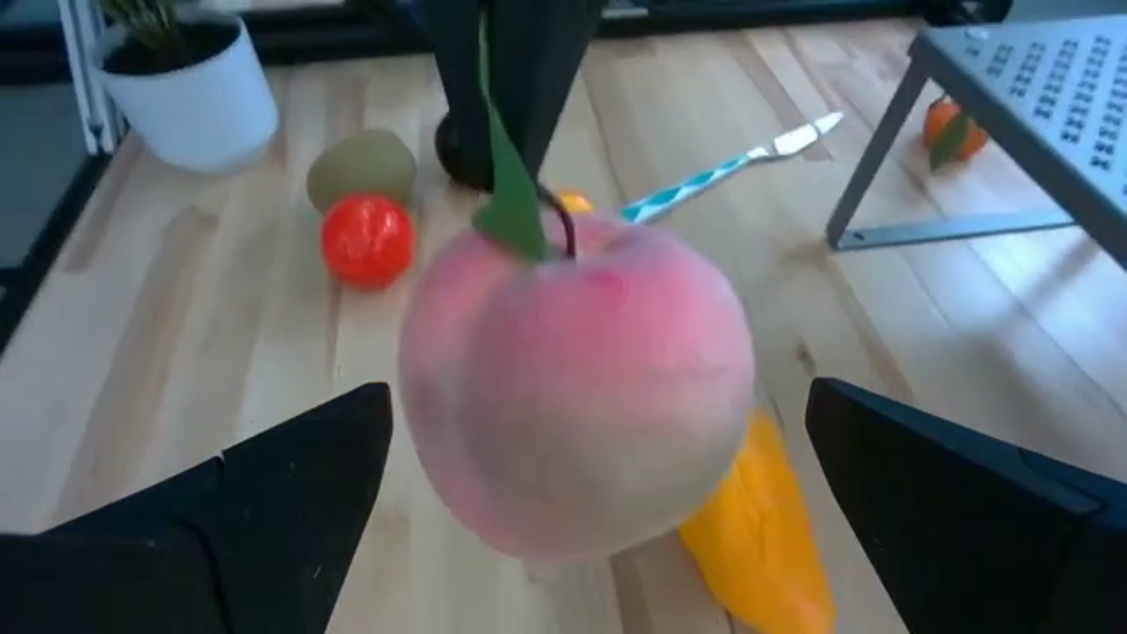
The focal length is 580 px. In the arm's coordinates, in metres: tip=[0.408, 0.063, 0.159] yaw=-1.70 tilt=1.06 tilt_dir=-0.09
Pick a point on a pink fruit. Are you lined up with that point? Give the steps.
Pink fruit: pixel (576, 368)
Where the gripper would land, going straight down: (617, 413)
Offset right in the picture: about -0.007 m
Offset up in the picture: about -0.003 m
Picture right, in the arm's axes = (cos(yaw), sin(yaw)) = (cos(-1.70), sin(-1.70)) = (-0.129, -0.992)
Picture up, in the arm's axes = (-sin(yaw), cos(yaw)) = (0.992, -0.129)
Move = offset right * picture right + offset up * picture up = -0.007 * (-0.129, -0.992) + (-0.003) * (0.992, -0.129) = (-0.002, 0.007) m
Target = tip + move = (0.408, 0.063) + (-0.002, 0.007) = (0.406, 0.070) m
Length of the move = sqrt((-0.002)^2 + 0.007^2) = 0.007 m
Lined up (within 0.02 m)? 0.007 < 0.02, so yes
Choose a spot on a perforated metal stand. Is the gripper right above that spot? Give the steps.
Perforated metal stand: pixel (1034, 76)
Where the gripper would land, going straight down: (617, 413)
Offset right in the picture: about 0.188 m
Offset up in the picture: about 0.178 m
Picture right, in the arm's axes = (cos(yaw), sin(yaw)) = (cos(-1.70), sin(-1.70)) = (-0.129, -0.992)
Picture up, in the arm's axes = (-sin(yaw), cos(yaw)) = (0.992, -0.129)
Move = offset right * picture right + offset up * picture up = 0.188 * (-0.129, -0.992) + 0.178 * (0.992, -0.129) = (0.152, -0.209) m
Target = tip + move = (0.408, 0.063) + (0.152, -0.209) = (0.560, -0.146) m
Length of the move = sqrt(0.152^2 + (-0.209)^2) = 0.258 m
Lined up (within 0.02 m)? 0.258 >= 0.02, so no
